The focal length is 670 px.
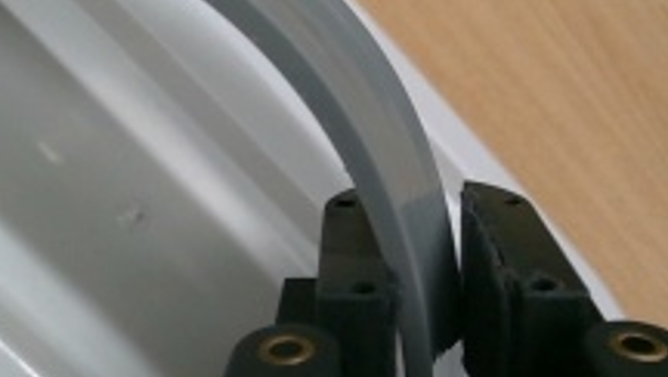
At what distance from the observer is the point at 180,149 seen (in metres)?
0.139

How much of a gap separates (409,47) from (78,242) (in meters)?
0.104

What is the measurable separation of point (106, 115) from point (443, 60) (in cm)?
9.7

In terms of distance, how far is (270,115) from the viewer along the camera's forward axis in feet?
0.494

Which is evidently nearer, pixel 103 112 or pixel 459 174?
pixel 103 112

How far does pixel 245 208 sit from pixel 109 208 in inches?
1.08

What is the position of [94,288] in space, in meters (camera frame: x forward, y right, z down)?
(0.121, -0.042, 0.018)

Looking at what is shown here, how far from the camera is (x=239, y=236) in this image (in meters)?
0.138

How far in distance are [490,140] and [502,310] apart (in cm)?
11.6

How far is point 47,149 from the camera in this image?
12.6cm

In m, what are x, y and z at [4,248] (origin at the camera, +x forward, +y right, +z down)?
(0.116, -0.055, 0.010)

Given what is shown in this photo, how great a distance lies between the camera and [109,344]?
118mm

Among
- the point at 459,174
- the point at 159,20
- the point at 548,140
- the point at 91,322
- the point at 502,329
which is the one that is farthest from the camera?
the point at 548,140

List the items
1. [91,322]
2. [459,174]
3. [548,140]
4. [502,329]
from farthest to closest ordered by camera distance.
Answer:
[548,140] → [459,174] → [91,322] → [502,329]

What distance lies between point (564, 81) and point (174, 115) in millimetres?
134

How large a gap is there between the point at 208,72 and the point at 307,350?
88mm

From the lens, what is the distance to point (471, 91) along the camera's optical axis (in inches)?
7.54

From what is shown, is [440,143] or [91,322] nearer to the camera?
[91,322]

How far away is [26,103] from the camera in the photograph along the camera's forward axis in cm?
12.7

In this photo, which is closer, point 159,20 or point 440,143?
point 159,20

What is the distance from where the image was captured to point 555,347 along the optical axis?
74mm

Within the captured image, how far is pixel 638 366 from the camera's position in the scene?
0.064 m

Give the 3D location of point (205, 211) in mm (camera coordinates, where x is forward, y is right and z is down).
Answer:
(137, -26, 5)
